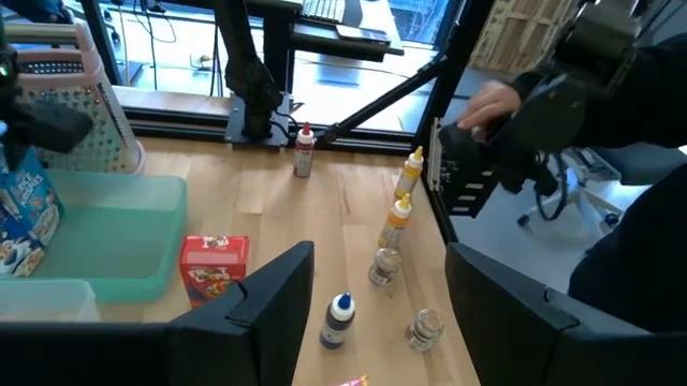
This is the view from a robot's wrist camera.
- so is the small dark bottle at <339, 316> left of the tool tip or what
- yes
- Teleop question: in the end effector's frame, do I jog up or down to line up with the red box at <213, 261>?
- down
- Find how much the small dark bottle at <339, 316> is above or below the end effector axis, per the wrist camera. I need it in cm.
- 21.6 centimetres down
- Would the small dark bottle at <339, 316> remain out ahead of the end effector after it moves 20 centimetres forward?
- yes
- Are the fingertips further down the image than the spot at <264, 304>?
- no
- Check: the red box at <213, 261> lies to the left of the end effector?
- yes
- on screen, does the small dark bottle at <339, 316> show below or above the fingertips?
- below
